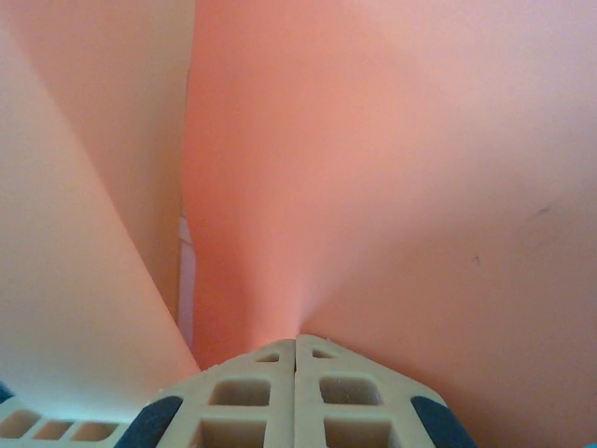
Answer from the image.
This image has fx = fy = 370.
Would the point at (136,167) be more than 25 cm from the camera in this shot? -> No.
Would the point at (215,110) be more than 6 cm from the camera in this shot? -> Yes.
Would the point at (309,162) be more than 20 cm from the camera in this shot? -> No.
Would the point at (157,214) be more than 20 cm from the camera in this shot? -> No.
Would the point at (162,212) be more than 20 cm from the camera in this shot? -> No.
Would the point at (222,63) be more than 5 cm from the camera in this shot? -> Yes.
